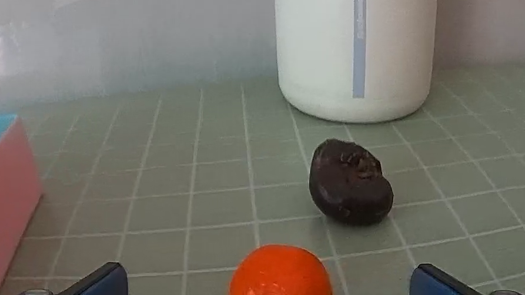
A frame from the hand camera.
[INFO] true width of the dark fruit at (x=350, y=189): 5 cm
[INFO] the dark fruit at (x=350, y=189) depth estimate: 22 cm
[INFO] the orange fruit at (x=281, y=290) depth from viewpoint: 16 cm
